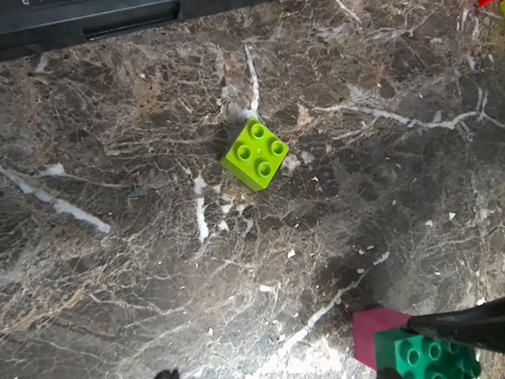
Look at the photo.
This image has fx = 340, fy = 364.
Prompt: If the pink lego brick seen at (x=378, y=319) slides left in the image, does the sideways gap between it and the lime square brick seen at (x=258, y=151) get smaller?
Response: yes

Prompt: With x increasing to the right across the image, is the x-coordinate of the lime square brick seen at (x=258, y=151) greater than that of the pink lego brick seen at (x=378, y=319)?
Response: no

